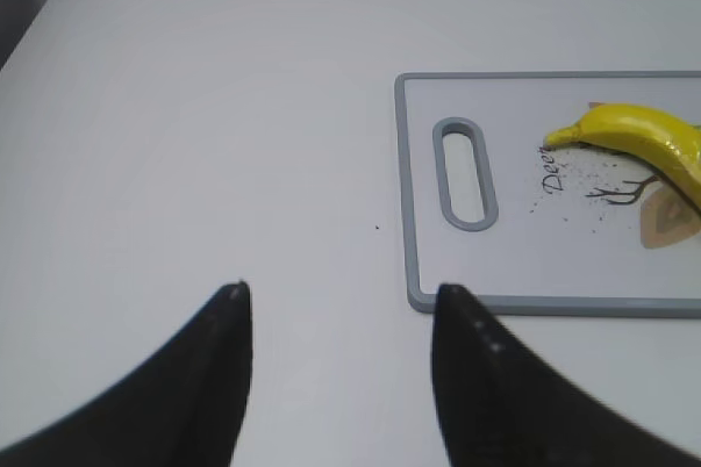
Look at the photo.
The approach depth from the fingertips to the banana is about 29.8 cm.
The banana lies to the gripper's right.
